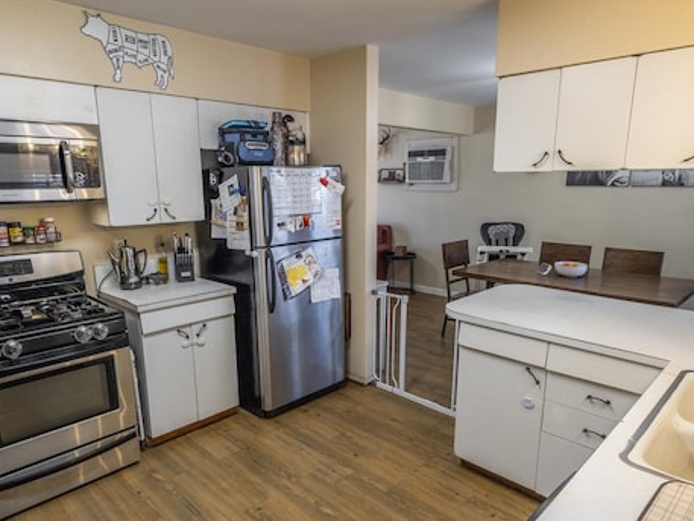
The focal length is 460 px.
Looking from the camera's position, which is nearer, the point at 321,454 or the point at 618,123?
the point at 618,123

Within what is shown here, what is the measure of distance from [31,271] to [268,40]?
1.90m

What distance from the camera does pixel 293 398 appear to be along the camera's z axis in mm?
2999

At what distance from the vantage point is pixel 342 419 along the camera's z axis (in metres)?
2.87

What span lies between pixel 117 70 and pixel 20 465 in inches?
78.6

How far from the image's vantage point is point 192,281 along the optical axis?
300 cm

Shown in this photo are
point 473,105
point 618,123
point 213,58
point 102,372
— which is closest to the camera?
point 618,123

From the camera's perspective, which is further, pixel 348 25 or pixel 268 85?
pixel 268 85

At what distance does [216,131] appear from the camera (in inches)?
117

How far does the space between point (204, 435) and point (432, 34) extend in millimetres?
2765

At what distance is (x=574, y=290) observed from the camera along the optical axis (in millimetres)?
2870

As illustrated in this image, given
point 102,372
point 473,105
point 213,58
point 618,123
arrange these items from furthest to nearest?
point 473,105 > point 213,58 > point 102,372 > point 618,123

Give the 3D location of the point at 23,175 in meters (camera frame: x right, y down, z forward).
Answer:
(-1.53, -0.40, 2.26)

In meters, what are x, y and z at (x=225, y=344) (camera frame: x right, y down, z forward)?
(-0.75, 0.52, 2.88)

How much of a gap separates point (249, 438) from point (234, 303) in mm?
816

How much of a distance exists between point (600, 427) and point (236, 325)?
2120 millimetres

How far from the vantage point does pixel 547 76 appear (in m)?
2.07

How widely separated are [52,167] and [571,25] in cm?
252

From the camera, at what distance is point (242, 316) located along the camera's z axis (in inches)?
116

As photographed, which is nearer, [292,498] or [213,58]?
[292,498]

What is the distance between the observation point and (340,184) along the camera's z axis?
121 inches

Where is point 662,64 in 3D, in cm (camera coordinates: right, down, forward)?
(125, -78, 176)

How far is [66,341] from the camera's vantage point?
216cm
